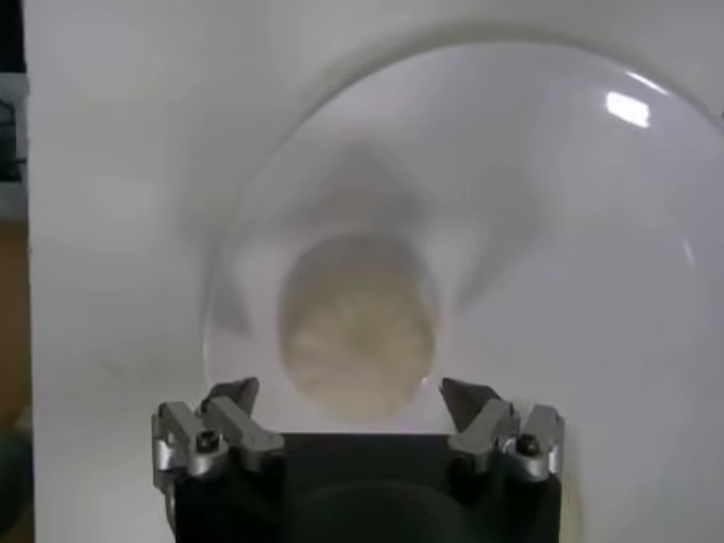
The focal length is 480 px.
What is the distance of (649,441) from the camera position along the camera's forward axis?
270 millimetres

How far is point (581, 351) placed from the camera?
0.272 metres

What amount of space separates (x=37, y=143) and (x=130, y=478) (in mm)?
189

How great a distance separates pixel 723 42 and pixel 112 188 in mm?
339

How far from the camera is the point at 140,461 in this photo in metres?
0.256

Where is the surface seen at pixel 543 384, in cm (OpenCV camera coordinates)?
(9.9, 6.2, 27.1)

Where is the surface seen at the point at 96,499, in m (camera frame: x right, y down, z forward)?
(-0.147, 0.126, 0.255)

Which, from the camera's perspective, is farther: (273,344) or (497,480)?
(273,344)

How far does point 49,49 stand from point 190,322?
164mm

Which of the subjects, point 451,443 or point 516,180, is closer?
point 451,443

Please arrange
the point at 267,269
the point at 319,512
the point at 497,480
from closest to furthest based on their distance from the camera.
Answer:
the point at 319,512, the point at 497,480, the point at 267,269

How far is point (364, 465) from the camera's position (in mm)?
149

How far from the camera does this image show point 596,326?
0.892 ft

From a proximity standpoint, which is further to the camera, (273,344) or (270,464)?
(273,344)

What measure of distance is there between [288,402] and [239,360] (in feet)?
0.112

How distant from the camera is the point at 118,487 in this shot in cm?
25.6

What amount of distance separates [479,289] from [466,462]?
0.128 meters

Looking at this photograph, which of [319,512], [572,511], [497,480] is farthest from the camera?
[572,511]

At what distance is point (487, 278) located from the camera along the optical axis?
0.265 metres

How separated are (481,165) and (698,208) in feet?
0.358

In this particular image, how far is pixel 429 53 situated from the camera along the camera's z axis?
0.775 ft

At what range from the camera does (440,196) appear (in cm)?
25.9

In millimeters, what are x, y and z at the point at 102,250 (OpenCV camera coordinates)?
(-140, -12, 250)
